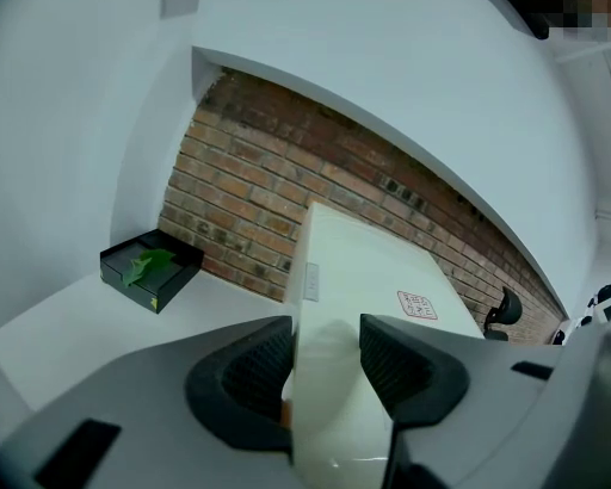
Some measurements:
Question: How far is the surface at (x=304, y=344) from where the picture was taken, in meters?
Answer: 0.099

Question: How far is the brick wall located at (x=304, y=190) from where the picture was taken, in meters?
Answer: 0.586

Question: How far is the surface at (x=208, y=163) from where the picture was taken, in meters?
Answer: 0.552

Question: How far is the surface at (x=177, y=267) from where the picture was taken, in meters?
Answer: 0.479

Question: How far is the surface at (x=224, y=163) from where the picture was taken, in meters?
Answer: 0.554

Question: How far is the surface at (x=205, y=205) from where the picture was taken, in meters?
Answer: 0.590

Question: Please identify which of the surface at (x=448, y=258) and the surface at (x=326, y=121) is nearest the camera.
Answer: surface at (x=326, y=121)

